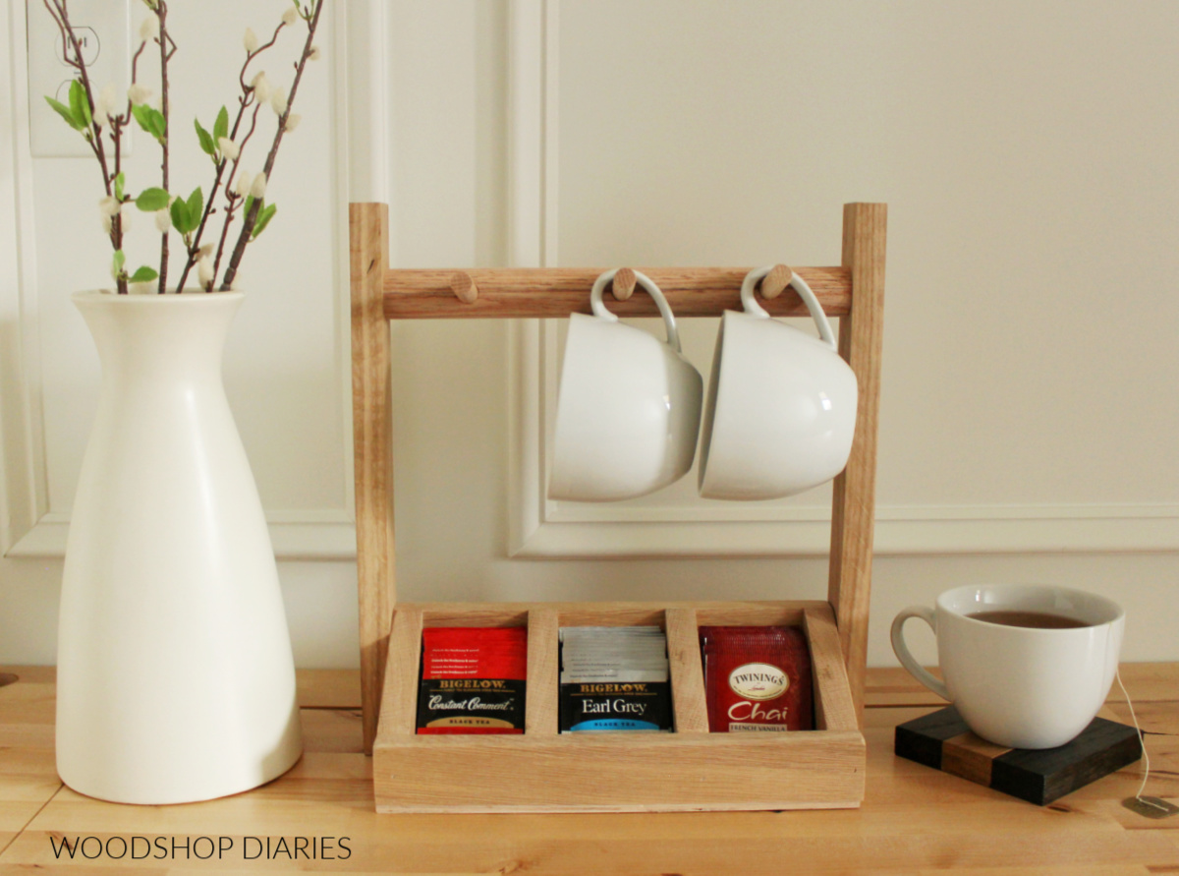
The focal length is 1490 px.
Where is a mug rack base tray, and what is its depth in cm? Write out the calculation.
Position in the image: (617, 757)
Edge pixels: (379, 725), (857, 725)
Span in pixels = 857 - 379 = 478 px
Physical span ~ 27.4 cm
Distance from the camera = focal length * physical span / span in pixels = 1490 * 27.4 / 478 = 85.4 cm
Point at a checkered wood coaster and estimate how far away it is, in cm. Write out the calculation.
Position in the image: (1018, 763)
Edge pixels: (895, 746), (1138, 758)
Span in pixels = sqrt((1138 - 895)**2 + (758 - 746)**2) = 243 px
Physical span ~ 14.6 cm
Distance from the camera = focal length * physical span / span in pixels = 1490 * 14.6 / 243 = 89.5 cm
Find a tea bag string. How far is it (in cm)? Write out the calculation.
Position in the image: (1140, 742)
Edge pixels: (1120, 668), (1153, 807)
Span in pixels = sqrt((1153 - 1120)**2 + (807 - 668)**2) = 143 px
Physical span ~ 8.9 cm
Distance from the camera = focal length * physical span / span in pixels = 1490 * 8.9 / 143 = 92.7 cm
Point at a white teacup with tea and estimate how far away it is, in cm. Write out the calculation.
Position in the image: (1020, 658)
Edge pixels: (892, 644), (1116, 670)
Span in pixels = sqrt((1116 - 892)**2 + (670 - 644)**2) = 226 px
Physical span ~ 13.3 cm
Distance from the camera = focal length * physical span / span in pixels = 1490 * 13.3 / 226 = 87.7 cm
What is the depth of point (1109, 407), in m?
1.07
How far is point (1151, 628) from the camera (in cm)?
110.1
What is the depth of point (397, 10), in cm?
101.3
